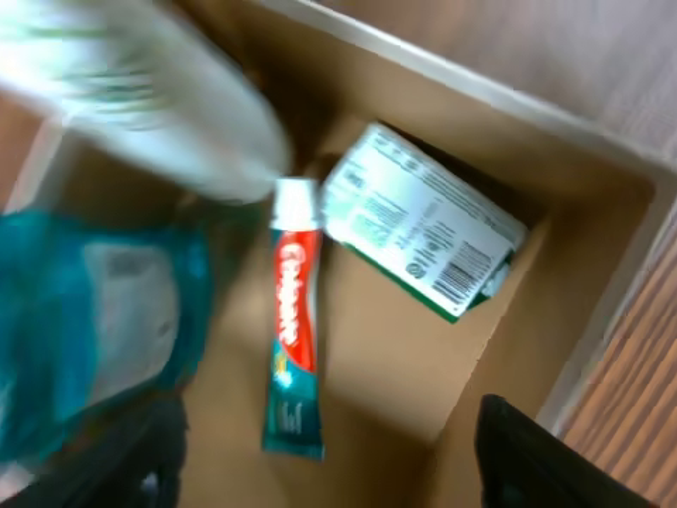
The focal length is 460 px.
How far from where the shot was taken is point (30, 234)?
13.8 centimetres

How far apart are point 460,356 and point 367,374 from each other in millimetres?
49

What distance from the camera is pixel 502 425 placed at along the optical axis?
8.1cm

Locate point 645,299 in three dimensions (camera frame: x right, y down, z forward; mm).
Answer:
(149, 22, 222)

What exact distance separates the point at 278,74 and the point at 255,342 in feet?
0.454

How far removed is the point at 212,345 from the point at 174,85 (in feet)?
0.574

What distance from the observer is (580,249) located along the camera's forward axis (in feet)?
0.571

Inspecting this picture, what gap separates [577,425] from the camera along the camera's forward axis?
0.226 metres

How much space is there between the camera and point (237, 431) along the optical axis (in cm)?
24.8

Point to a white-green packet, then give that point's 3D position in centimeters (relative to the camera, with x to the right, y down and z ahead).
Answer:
[425,232], at (3.9, -1.0, 20.9)

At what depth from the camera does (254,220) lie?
24.7 cm

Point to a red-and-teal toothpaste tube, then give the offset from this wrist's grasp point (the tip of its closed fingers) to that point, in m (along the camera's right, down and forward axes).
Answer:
(291, 339), offset (-0.020, 0.007, 0.122)

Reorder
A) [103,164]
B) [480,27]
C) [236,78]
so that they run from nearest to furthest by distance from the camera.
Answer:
1. [236,78]
2. [103,164]
3. [480,27]

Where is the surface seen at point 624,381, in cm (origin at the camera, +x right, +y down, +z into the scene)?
(13.9, 6.2, 22.3)

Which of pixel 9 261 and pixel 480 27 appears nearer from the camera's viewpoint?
pixel 9 261

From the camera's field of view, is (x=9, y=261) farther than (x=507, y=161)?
No

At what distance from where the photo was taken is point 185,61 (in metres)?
0.104

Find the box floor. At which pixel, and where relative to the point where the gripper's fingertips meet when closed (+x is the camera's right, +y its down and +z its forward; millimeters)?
(391, 381), offset (29, 32, 143)

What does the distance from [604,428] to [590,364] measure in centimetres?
12.4

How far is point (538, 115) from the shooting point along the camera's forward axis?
0.437 ft
